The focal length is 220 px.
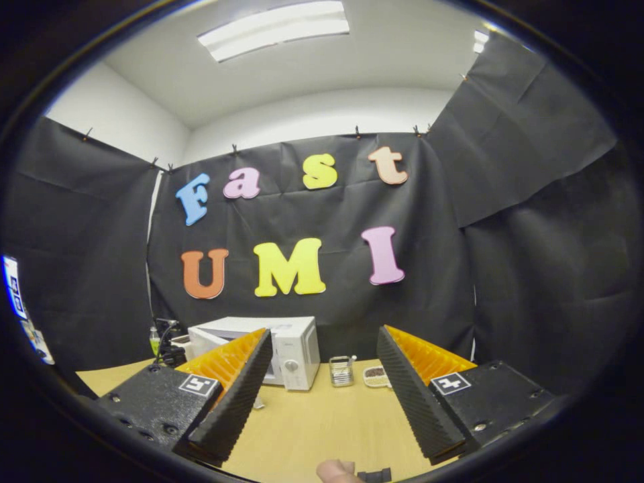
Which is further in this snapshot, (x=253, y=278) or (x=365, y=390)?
(x=253, y=278)

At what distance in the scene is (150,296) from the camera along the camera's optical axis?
0.96 meters

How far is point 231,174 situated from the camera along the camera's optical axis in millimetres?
1163

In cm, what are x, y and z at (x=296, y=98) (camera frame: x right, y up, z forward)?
(-24.5, 170.6, 178.2)

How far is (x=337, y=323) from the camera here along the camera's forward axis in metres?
0.91

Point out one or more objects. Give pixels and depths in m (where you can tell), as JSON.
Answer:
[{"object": "person", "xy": [336, 471]}, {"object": "microwave", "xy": [288, 349], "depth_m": 0.537}, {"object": "clear little container", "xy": [341, 371]}, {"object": "wooden table", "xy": [314, 422]}]

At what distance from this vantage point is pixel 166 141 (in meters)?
1.59

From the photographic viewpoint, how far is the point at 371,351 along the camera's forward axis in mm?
863

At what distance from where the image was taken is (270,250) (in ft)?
3.42

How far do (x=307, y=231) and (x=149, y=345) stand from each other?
122.5 centimetres

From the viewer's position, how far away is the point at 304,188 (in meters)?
1.11

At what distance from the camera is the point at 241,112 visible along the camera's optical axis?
1867 mm

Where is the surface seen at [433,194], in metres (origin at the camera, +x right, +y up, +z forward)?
(0.593, 0.286, 1.012)

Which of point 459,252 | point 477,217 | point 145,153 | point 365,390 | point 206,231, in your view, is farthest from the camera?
point 145,153

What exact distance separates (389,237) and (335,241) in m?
0.26

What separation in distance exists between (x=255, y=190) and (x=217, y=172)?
341 mm

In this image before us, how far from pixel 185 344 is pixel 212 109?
2556 mm

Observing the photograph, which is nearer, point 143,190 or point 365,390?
point 365,390
